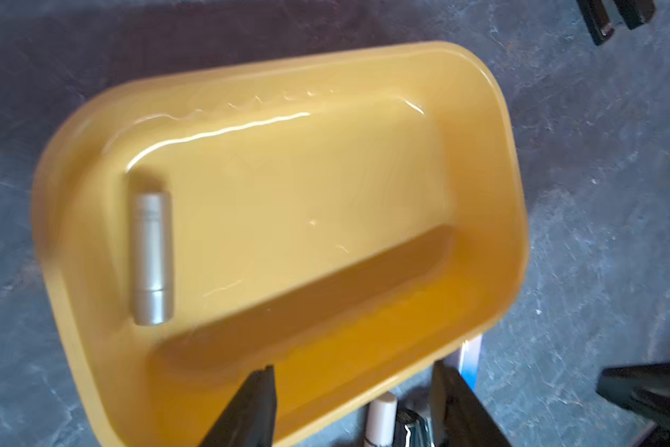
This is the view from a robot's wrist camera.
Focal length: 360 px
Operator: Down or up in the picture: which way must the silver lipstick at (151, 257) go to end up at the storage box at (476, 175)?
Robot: Up
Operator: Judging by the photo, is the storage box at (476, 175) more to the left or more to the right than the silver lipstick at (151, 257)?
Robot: Right
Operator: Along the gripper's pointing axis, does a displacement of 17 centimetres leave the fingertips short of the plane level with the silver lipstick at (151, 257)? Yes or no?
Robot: No
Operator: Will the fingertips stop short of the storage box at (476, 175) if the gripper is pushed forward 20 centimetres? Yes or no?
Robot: No
